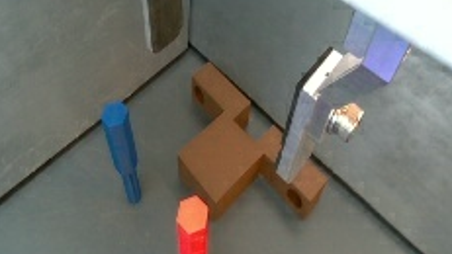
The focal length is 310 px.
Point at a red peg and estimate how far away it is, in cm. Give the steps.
Pixel: (192, 211)
Opposite edges: (179, 242), (207, 243)
Apparent size = sqrt((207 - 179)^2 + (243 - 242)^2) = 28 px
Real size: about 2.0 cm
Distance = focal length * real size / apparent size = 310 * 2.0 / 28 = 22.1 cm
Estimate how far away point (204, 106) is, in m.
0.386
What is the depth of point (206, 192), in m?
0.303
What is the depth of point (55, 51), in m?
0.345
